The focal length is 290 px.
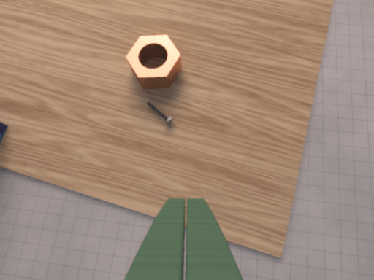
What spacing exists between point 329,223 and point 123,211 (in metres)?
0.152

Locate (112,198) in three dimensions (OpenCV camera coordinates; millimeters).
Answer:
(-57, 45, 219)

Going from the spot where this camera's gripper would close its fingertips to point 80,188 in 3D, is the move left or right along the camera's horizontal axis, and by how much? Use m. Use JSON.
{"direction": "left", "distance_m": 0.082}

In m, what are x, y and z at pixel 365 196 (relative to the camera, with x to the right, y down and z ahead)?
(0.132, 0.042, 0.212)

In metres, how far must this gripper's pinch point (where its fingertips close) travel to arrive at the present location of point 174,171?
0.115

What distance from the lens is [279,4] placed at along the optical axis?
26.4cm

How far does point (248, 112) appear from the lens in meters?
0.234

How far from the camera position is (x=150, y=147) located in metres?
0.229

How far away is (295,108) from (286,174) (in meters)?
0.056

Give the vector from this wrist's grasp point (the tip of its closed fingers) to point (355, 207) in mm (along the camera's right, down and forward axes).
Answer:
(124, 25, 102)

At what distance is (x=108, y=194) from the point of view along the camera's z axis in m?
0.220

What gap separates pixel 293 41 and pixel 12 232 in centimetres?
27.8

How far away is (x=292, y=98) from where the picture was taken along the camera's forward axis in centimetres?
23.5

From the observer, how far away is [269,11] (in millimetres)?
262

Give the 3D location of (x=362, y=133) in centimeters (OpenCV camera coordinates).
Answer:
(13.9, -0.5, 22.6)

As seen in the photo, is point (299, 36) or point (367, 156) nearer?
point (367, 156)

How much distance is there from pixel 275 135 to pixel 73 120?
16.6cm

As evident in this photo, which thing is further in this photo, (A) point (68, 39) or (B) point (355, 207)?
(A) point (68, 39)

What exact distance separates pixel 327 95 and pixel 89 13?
0.750ft

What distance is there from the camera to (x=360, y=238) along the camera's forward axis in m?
0.203

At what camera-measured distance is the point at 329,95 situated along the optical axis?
237mm

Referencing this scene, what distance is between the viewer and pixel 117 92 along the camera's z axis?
0.806 feet

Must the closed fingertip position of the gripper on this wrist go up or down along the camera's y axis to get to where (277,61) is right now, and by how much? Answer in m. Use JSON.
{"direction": "up", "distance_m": 0.093}

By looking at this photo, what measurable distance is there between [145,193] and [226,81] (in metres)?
0.115

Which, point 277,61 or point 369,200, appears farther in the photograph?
point 277,61
